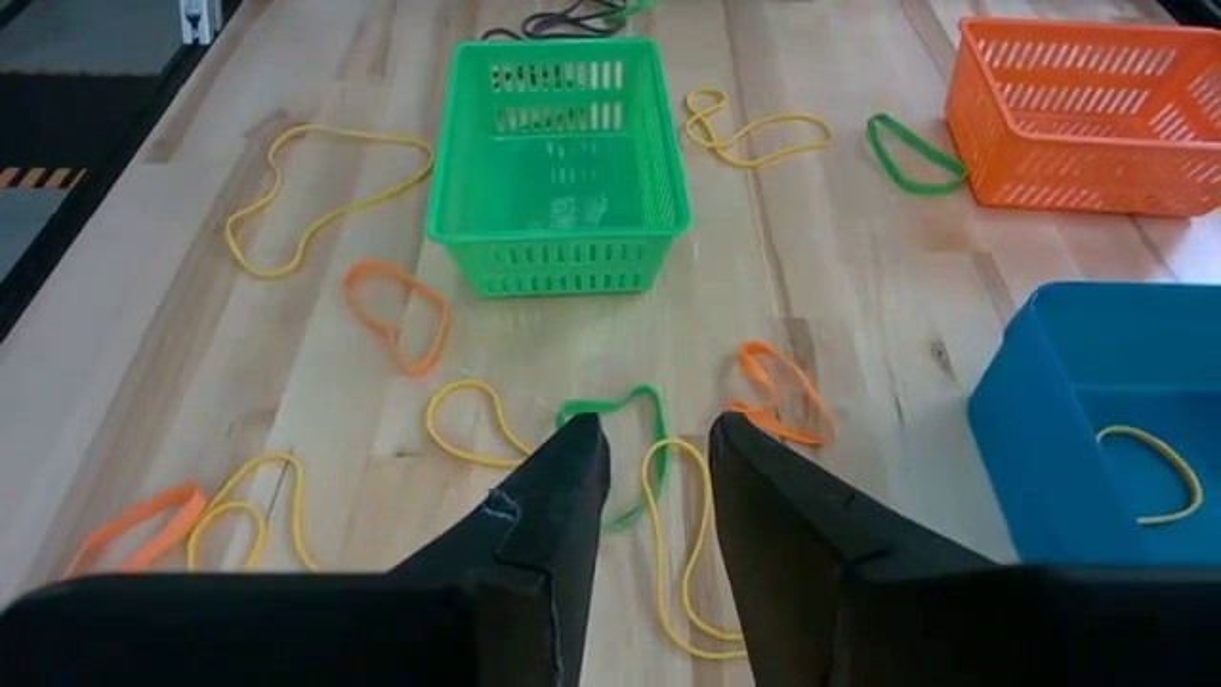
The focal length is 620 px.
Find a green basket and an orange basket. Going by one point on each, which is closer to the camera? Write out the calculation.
Green basket: at (558, 203), depth ≈ 34.9 cm
Orange basket: at (1082, 104), depth ≈ 39.0 cm
Compare the depths: 34.9 < 39.0
Closer to the camera: green basket
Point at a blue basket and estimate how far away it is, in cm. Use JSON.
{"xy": [1109, 359], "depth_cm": 26.7}
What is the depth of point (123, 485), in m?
0.251
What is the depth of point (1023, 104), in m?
0.393
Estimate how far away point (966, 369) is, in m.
0.290
